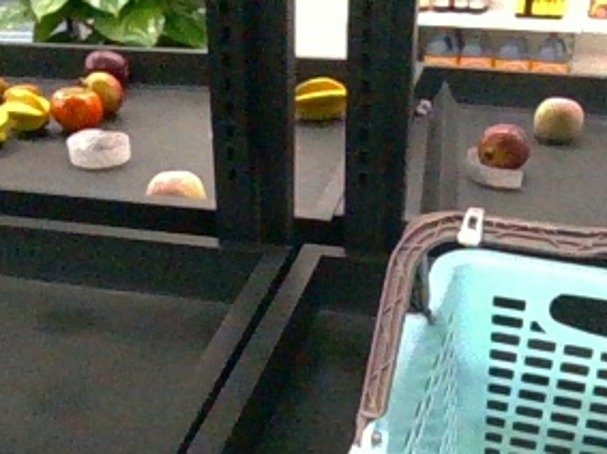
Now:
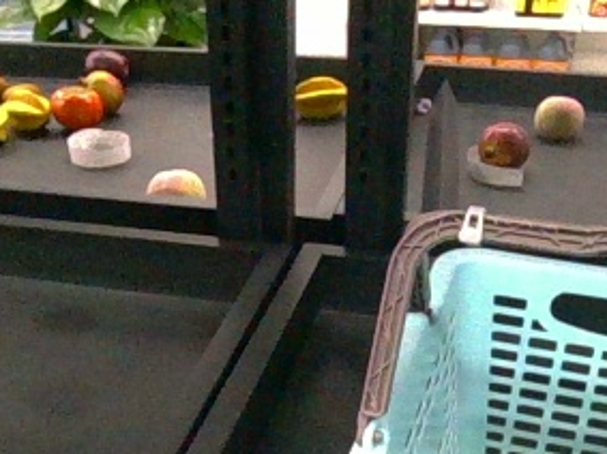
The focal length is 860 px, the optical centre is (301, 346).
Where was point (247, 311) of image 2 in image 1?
[247, 312]
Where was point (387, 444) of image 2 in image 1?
[386, 445]
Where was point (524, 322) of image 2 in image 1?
[523, 323]
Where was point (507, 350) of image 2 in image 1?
[506, 351]
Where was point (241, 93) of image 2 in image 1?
[240, 94]
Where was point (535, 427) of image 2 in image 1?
[534, 428]
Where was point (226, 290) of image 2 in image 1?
[225, 290]
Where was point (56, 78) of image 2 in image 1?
[56, 78]
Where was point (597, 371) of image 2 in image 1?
[596, 372]
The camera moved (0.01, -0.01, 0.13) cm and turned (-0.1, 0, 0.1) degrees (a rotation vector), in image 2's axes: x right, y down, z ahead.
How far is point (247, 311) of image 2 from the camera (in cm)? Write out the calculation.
Same point in image 1: (247, 312)
Lens distortion: small
Without the rotation = (247, 312) rotated by (0.1, 0, -0.1) degrees = (247, 311)
Parallax in x = 247 - 247 = 0 px, too small to triangulate
Estimated depth: about 86.9 cm
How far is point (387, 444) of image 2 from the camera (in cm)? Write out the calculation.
Same point in image 1: (386, 445)
Lens distortion: small
Without the rotation = (386, 445) rotated by (0.1, 0, -0.1) degrees = (386, 443)
Parallax in x = 386 - 387 = -1 px, too small to triangulate
Estimated depth: about 46.6 cm
